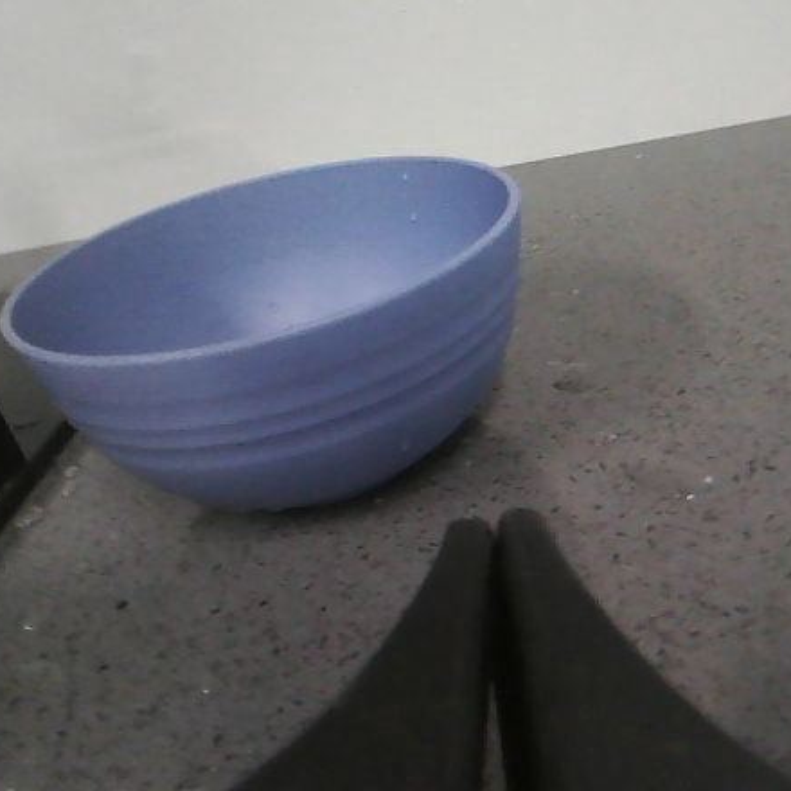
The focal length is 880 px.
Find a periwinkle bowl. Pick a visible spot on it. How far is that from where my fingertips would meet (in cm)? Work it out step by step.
Where the fingertips would meet: pixel (504, 579), depth ≈ 11.7 cm
Periwinkle bowl: pixel (266, 342), depth ≈ 19.1 cm
Ahead = object depth - fingertip depth = 19.1 - 11.7 = 7.4 cm
Right of the fingertips ≈ -5.1 cm
Down from the fingertips ≈ -3.1 cm
Distance = √(ahead² + right² + down²) = √(7.4² + (-5.1)² + (-3.1)²) = 9.5 cm
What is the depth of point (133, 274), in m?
0.30
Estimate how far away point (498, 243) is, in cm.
22.5
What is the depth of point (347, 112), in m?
0.56
